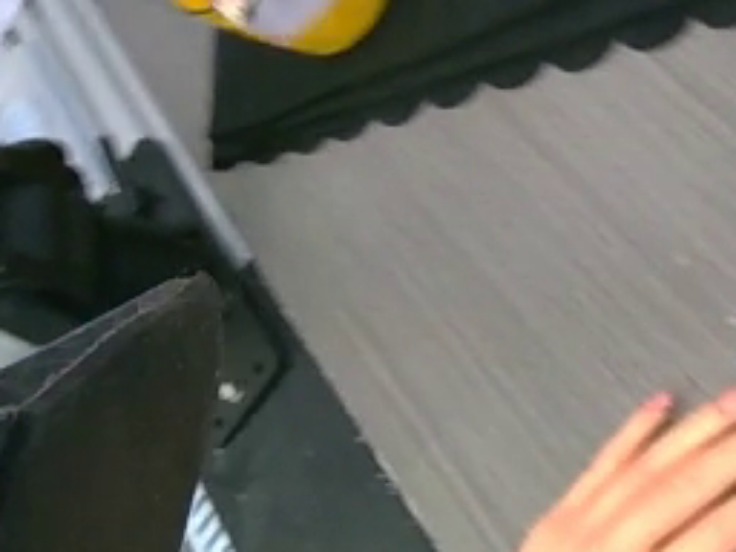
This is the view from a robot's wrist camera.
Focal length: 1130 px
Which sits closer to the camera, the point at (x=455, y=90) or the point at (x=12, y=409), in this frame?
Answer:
point at (x=12, y=409)
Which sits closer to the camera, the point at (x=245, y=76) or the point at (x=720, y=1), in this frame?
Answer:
point at (x=720, y=1)
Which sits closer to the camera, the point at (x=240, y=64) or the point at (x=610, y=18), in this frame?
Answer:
point at (x=610, y=18)
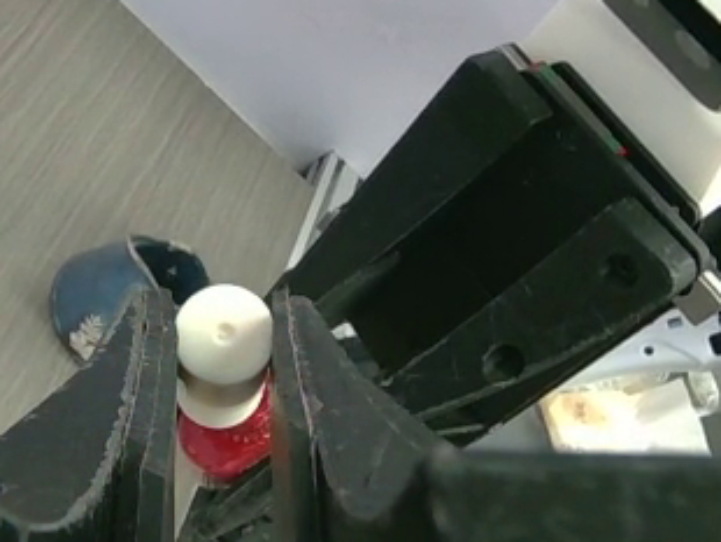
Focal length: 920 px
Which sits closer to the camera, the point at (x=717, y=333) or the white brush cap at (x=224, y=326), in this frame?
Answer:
white brush cap at (x=224, y=326)
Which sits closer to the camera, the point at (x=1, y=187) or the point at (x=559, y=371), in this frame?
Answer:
point at (x=559, y=371)
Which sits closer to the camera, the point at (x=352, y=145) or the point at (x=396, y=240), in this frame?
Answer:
point at (x=396, y=240)
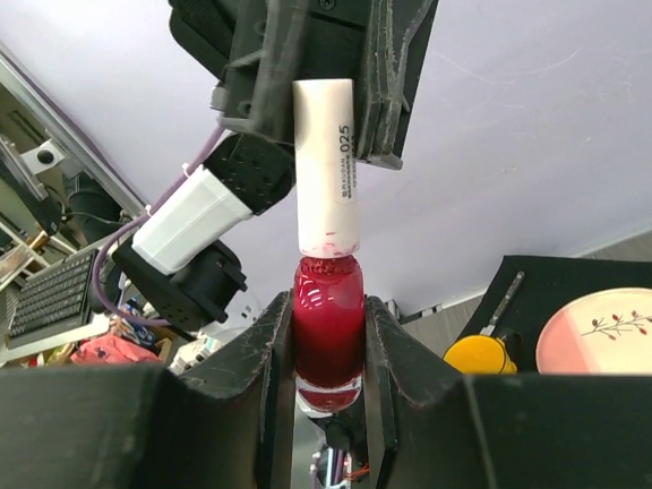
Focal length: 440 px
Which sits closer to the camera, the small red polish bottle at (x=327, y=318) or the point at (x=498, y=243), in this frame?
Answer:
small red polish bottle at (x=327, y=318)
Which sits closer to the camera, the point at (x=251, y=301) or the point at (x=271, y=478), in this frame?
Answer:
point at (x=271, y=478)
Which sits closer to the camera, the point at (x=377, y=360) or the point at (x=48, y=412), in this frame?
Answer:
point at (x=48, y=412)
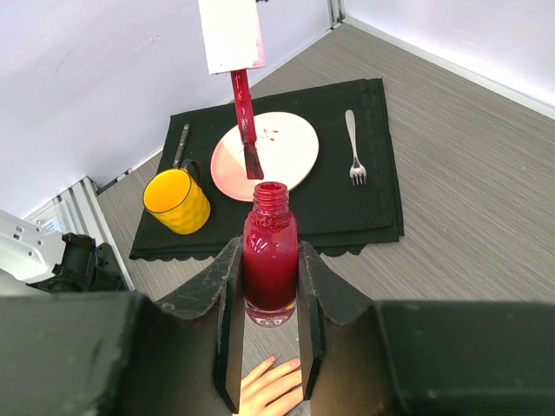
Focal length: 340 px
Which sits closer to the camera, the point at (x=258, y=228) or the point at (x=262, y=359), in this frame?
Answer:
point at (x=258, y=228)
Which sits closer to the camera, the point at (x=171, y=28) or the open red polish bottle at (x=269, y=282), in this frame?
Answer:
open red polish bottle at (x=269, y=282)
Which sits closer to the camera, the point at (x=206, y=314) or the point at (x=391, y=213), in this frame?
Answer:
point at (x=206, y=314)
